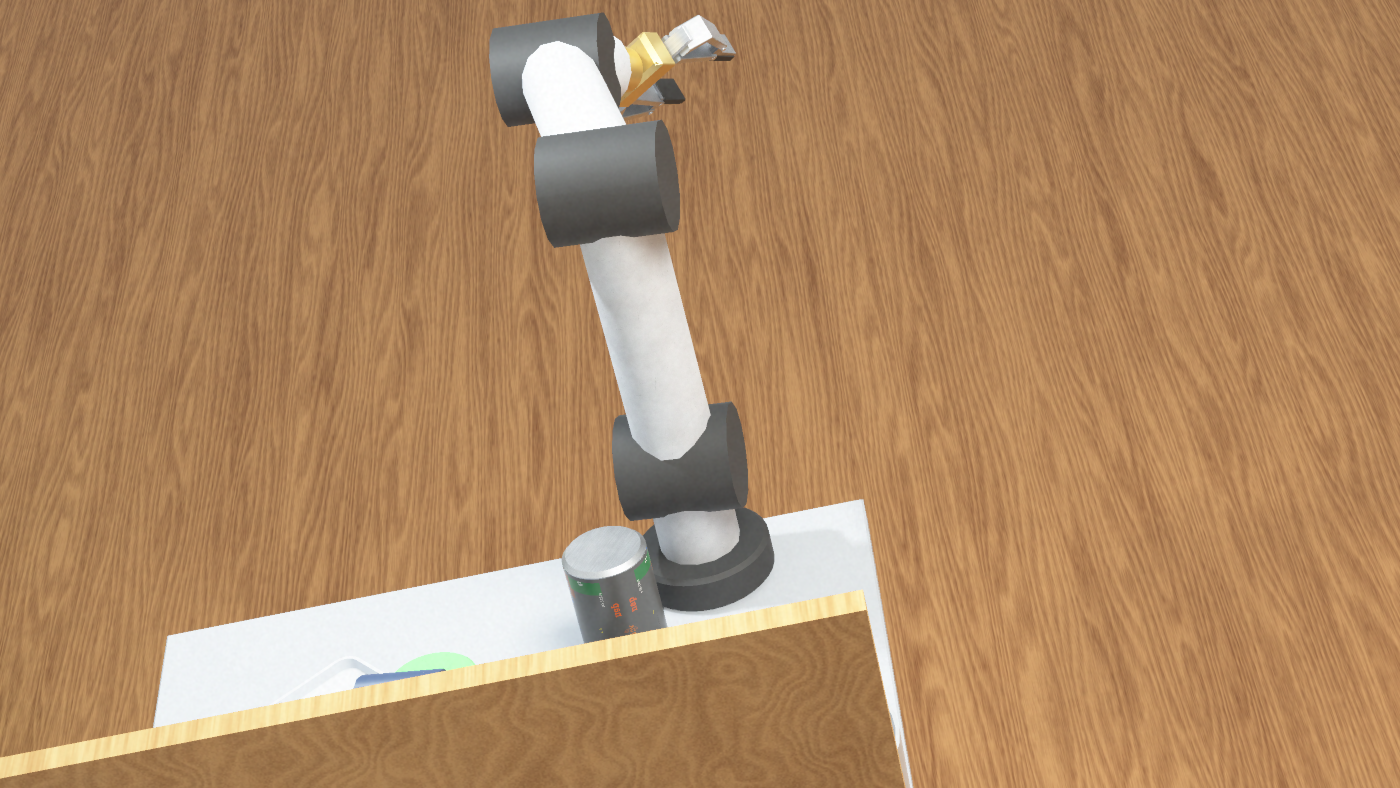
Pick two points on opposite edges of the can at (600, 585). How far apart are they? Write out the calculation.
True size ≈ 7.2 cm
Endpoints: (570, 593), (653, 572)
Size in pixels = √((653 − 570)² + (593 − 572)²) = 86 px
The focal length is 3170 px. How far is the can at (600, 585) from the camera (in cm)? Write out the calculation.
Depth = focal length × true size / size in pixels = 3170 × 7.2 / 86 = 265.4 cm
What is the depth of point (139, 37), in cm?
617.5
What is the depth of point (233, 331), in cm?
510.6
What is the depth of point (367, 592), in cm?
440.0
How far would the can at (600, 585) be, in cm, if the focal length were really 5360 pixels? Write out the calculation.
Depth = focal length × true size / size in pixels = 5360 × 7.2 / 86 = 448.7 cm
